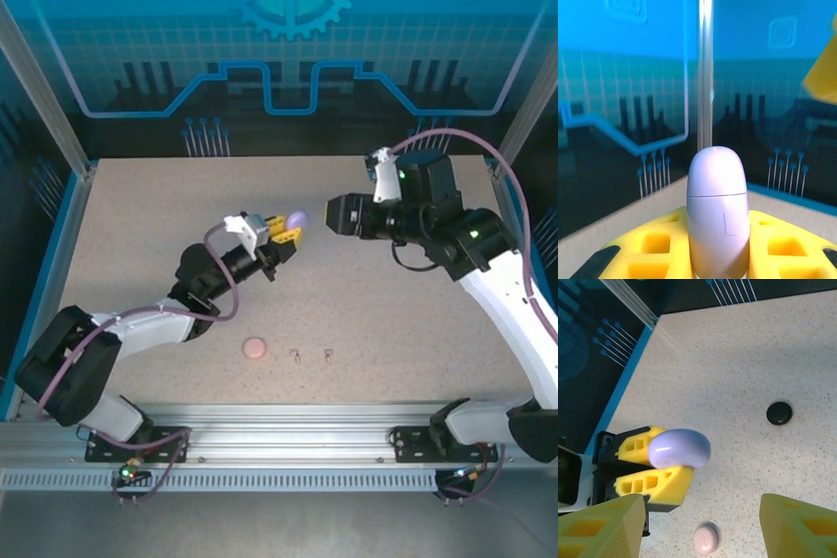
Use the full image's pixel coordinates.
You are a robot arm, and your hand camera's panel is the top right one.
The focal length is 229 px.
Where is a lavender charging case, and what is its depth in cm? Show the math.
Pixel: (717, 217)
Opposite edges: (687, 214), (748, 212)
Size in the image = √((748 − 687)² + (214 − 212)²) = 61 px
Real size ≈ 1.9 cm
Depth = focal length × real size / size in the image = 229 × 1.9 / 61 = 7.1 cm
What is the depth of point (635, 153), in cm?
62.3
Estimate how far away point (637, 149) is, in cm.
62.6
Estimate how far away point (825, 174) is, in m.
0.65
